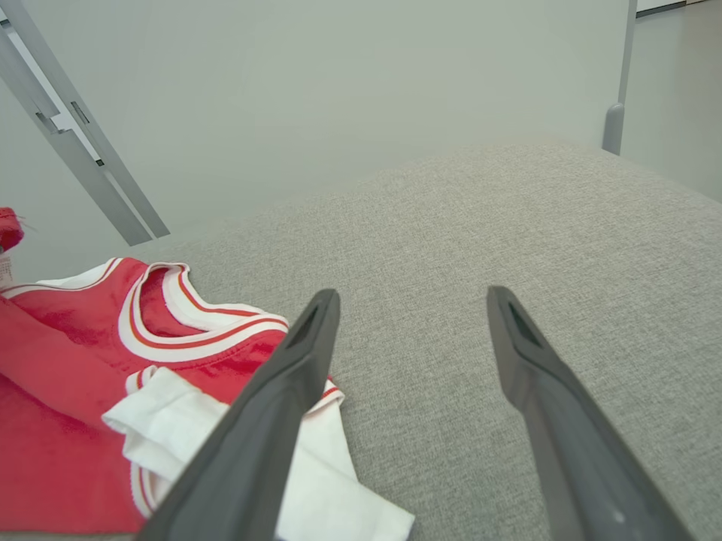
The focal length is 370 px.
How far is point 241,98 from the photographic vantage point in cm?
64.2

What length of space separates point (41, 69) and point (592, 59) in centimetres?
95.5

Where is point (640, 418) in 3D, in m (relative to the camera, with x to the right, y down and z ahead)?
(0.123, 0.066, 0.150)

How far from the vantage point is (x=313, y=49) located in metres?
0.616

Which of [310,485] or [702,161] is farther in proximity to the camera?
[702,161]

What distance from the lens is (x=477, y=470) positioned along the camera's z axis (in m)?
0.154

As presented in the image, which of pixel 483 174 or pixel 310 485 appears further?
pixel 483 174

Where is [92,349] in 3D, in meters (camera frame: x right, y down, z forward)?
(-0.184, 0.054, 0.269)

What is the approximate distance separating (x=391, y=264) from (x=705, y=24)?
3966mm

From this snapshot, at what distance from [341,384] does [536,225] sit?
0.609ft

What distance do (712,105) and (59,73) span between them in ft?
8.032

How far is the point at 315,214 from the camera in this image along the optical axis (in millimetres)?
376

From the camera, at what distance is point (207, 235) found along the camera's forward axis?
0.406 metres

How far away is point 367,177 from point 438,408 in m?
0.308

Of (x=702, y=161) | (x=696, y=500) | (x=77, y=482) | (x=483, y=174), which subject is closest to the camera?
(x=696, y=500)

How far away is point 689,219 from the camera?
23.9 cm

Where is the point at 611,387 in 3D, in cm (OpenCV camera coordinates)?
(11.9, 5.6, 16.4)

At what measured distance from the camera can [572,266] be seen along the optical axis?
0.228 meters

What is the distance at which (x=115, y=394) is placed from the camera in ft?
0.694

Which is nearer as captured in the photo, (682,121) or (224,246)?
(224,246)

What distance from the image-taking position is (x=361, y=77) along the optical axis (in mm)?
650

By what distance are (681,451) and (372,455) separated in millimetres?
131

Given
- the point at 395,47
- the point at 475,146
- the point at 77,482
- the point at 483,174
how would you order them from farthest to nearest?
1. the point at 395,47
2. the point at 475,146
3. the point at 483,174
4. the point at 77,482
